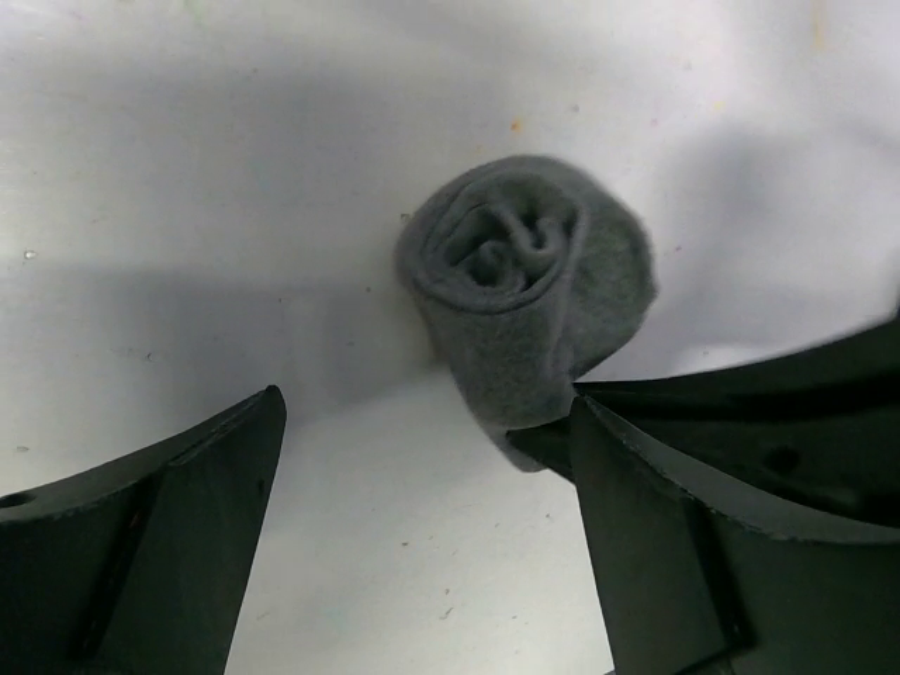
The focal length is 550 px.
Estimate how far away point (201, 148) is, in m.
0.124
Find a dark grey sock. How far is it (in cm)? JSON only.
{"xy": [526, 266], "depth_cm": 15.3}
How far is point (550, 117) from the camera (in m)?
0.165
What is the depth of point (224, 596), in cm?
11.1
